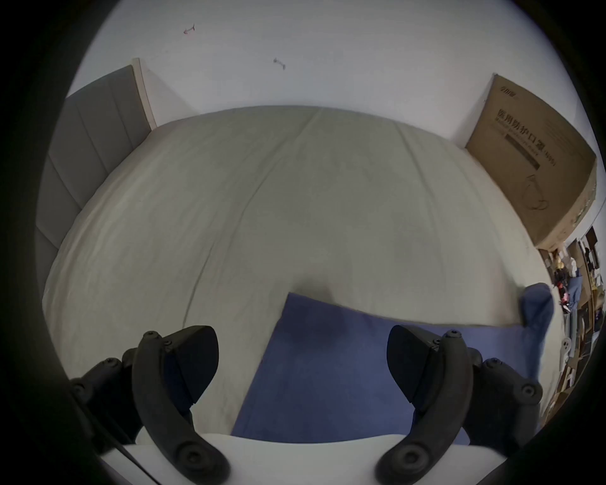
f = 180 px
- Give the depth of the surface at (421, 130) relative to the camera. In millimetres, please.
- 526 mm
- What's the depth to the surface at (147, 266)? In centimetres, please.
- 16.5 cm
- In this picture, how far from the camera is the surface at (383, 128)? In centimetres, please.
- 44.1 cm
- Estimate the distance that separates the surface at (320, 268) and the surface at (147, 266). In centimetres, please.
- 21.1 cm
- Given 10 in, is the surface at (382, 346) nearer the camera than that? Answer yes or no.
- Yes
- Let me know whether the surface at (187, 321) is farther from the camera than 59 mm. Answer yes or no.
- Yes
